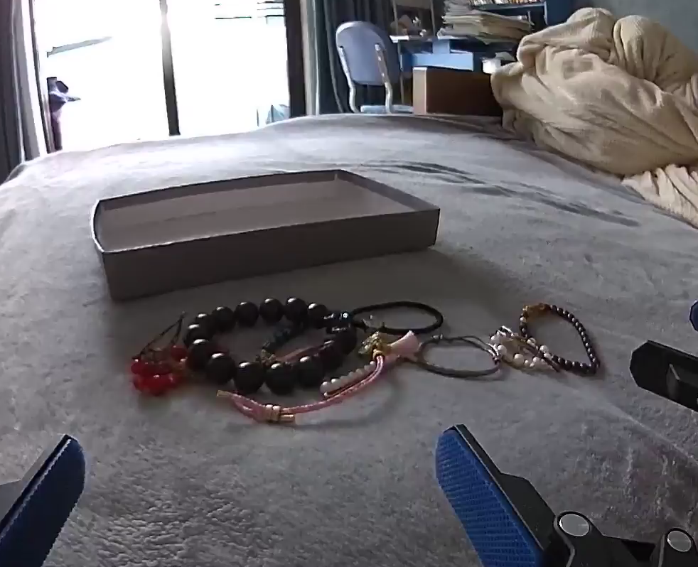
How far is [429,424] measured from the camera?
0.180 metres

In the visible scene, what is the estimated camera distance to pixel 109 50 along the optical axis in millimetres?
2317

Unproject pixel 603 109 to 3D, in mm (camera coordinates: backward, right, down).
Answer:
(-910, 662, -437)

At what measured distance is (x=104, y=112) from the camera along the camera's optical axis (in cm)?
250.4

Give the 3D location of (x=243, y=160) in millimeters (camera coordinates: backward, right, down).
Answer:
(-764, -186, -227)

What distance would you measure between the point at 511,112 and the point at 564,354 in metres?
1.280

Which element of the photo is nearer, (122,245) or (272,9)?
(122,245)

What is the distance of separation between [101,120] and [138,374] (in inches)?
119.94

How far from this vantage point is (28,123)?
1919 millimetres

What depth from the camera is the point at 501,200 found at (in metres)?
0.584

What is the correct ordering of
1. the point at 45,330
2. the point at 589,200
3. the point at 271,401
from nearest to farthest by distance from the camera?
1. the point at 271,401
2. the point at 45,330
3. the point at 589,200

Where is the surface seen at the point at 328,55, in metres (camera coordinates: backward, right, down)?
(-2.330, -0.065, -1.336)

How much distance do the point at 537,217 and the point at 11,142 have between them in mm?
2581

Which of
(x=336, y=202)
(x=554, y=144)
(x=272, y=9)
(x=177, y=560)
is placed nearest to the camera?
(x=177, y=560)

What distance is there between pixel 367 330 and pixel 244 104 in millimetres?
2787

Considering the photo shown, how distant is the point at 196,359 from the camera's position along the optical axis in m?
0.206

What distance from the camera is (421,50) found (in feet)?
6.312

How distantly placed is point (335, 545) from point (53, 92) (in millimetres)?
3186

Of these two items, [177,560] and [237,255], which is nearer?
[177,560]

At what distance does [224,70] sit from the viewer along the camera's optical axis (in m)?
2.538

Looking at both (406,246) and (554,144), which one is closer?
(406,246)

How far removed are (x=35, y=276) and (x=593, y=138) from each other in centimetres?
119.6

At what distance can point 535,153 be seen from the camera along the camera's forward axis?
111.3 cm
